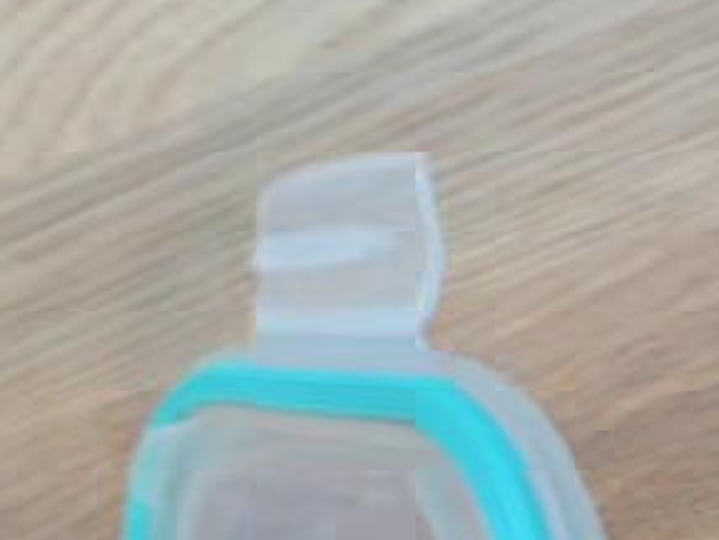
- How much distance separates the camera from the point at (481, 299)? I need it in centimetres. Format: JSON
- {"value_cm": 26.8}
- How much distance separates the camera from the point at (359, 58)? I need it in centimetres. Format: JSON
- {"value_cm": 28.1}
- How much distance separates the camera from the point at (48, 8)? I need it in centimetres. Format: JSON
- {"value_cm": 30.2}
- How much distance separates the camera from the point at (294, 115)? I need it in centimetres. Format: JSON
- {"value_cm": 28.3}
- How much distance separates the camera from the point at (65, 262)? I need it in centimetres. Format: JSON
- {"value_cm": 29.3}
